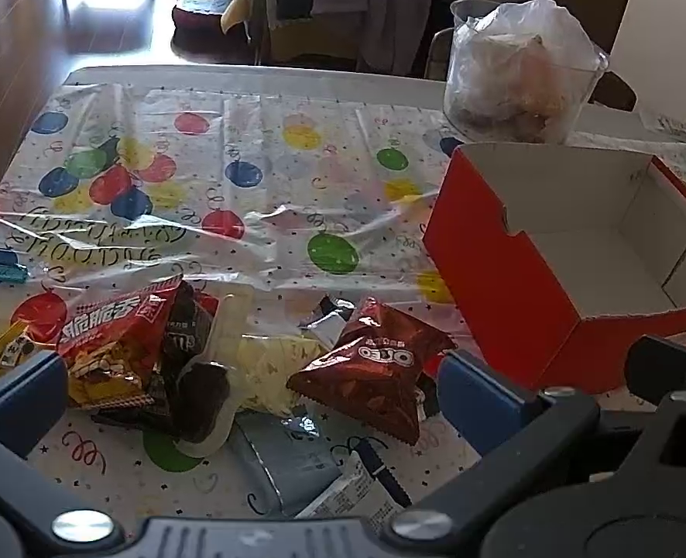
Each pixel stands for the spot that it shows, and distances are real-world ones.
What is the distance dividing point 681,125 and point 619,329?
32.76 inches

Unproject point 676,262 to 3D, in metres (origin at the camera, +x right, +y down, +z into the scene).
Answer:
(0.376, -0.009, 0.572)

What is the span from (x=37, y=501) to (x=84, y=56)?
9.282 ft

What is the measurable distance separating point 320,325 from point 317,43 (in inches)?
76.67

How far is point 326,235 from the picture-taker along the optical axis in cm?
54.6

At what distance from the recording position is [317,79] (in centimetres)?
79.4

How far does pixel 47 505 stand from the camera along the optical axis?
61mm

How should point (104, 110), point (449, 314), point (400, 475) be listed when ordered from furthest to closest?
point (104, 110), point (449, 314), point (400, 475)

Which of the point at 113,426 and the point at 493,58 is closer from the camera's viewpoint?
the point at 113,426

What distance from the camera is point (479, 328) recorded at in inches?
18.98

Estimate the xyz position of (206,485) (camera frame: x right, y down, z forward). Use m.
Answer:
(-0.083, 0.133, 0.347)

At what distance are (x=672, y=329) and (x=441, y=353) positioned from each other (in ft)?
0.637

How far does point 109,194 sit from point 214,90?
0.849ft

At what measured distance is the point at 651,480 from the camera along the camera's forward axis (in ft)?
0.227

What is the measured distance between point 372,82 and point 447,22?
1.520m

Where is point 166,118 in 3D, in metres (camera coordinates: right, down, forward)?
(-0.207, -0.190, 0.646)

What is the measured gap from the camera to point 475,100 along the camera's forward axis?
73.5cm

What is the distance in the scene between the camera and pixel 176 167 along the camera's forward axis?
0.578 m

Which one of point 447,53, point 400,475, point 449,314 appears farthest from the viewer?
point 447,53

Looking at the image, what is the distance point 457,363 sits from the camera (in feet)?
0.421

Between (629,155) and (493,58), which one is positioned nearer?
(629,155)

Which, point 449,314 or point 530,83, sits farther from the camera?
point 530,83

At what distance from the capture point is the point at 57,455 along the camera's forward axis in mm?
332
